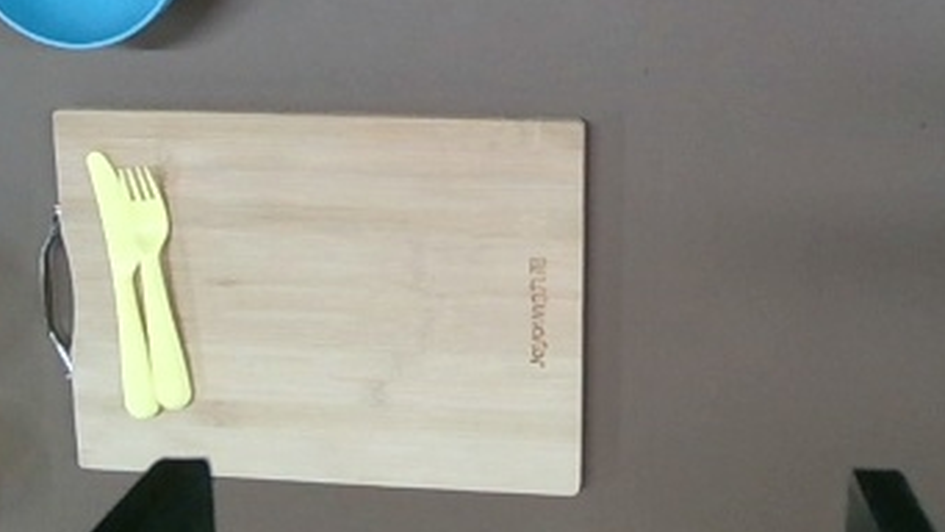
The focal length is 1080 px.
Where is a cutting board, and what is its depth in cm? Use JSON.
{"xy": [372, 270], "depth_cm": 66.3}
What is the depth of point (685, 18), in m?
0.638
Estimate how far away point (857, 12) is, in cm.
63.1
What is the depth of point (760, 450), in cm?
67.6
